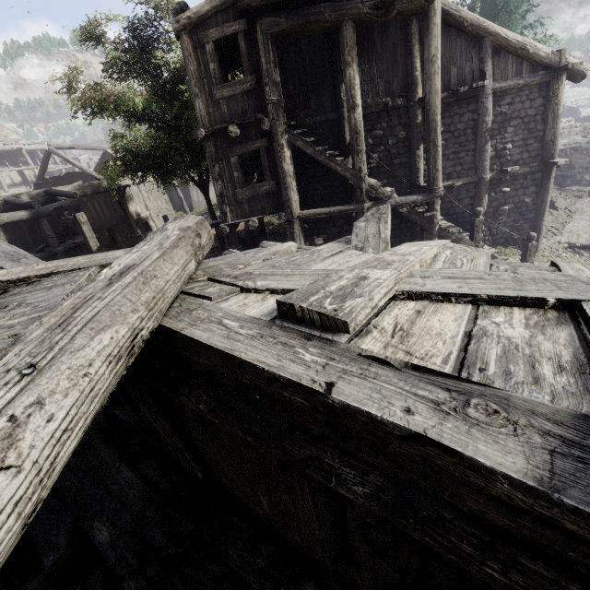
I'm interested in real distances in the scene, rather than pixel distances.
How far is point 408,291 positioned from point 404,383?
2.89ft

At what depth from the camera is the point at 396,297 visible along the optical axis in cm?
205

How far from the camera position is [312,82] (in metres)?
10.1

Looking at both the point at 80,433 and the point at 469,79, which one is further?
the point at 469,79

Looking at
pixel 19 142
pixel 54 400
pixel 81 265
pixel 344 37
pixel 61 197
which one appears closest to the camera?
pixel 54 400

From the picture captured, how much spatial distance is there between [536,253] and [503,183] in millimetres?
3512

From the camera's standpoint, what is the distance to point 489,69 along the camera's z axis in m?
9.86

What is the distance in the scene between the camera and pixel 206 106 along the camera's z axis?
8.70m

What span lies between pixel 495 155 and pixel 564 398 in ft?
42.9

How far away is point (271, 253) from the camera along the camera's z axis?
11.5 feet

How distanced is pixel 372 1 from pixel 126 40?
10.9 m

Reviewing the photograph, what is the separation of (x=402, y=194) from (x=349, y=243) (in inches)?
356

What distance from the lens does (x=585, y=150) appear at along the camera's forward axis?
18.6 meters

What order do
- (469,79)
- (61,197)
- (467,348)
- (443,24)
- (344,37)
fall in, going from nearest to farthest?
(467,348), (344,37), (443,24), (469,79), (61,197)

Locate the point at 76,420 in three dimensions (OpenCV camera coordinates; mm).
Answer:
(-782, 452, 1059)

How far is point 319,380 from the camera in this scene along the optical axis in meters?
1.36

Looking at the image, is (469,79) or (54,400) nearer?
(54,400)

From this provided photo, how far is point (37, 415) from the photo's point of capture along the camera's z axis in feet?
3.12

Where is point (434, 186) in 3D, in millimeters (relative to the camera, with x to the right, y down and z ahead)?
(4442, -3445, 9383)

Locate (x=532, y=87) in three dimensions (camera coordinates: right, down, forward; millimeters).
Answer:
(8185, -7168, 10172)

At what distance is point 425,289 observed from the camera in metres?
2.03

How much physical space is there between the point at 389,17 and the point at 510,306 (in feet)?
31.0
